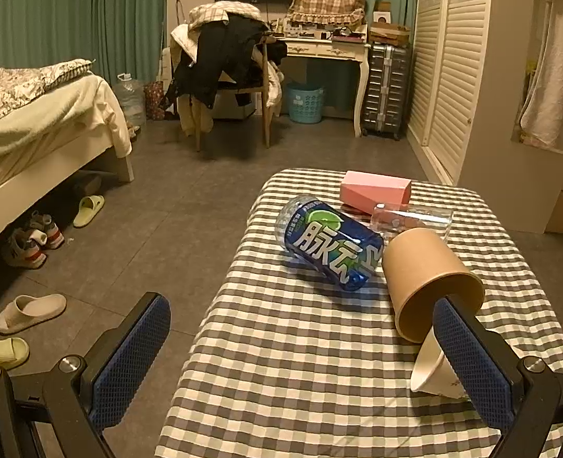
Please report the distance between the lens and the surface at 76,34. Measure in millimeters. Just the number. 2269
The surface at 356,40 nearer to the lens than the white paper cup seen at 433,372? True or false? false
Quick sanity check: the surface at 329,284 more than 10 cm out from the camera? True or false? true
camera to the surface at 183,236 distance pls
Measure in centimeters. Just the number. 122.6
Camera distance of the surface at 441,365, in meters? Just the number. 0.186
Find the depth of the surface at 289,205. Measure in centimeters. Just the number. 35.3
